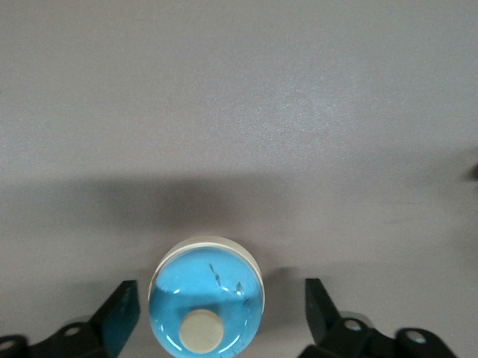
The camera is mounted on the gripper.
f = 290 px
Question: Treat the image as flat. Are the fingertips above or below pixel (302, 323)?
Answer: above

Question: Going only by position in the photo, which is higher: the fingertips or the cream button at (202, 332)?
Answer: the fingertips

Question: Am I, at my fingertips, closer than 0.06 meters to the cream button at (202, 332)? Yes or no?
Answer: yes

